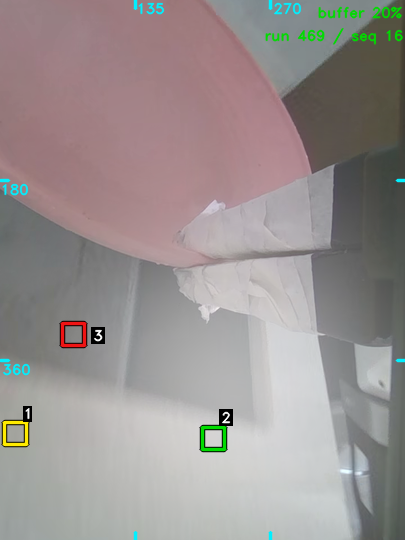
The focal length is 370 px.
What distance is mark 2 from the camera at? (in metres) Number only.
0.247
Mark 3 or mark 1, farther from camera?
mark 3
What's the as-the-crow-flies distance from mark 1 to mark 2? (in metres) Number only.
0.131
